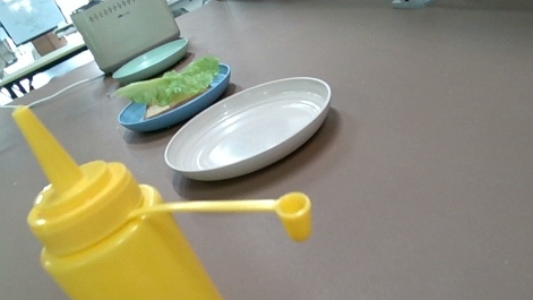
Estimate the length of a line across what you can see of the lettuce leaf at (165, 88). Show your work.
Real size ≈ 14.6 cm
Opposite edges: (133, 101), (217, 70)
Size in the image = √((217 - 133)² + (101 - 70)²) = 90 px
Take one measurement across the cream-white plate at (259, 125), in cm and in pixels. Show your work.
Real size ≈ 19.0 cm
Opposite edges: (173, 168), (330, 90)
Size in the image = √((330 - 173)² + (168 - 90)²) = 175 px
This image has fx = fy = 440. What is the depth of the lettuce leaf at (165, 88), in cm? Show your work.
Distance = focal length · real size / size in the image = 440 · 14.6 / 90 = 71.4 cm
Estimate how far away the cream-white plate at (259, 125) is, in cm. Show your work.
Distance = focal length · real size / size in the image = 440 · 19.0 / 175 = 47.8 cm
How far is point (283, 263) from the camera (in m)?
0.314
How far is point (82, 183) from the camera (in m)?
0.143
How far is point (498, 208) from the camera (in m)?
0.279
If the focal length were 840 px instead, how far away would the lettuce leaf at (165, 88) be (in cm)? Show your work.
Distance = focal length · real size / size in the image = 840 · 14.6 / 90 = 136.3 cm
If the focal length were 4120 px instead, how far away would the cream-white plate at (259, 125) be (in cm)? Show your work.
Distance = focal length · real size / size in the image = 4120 · 19.0 / 175 = 447.3 cm
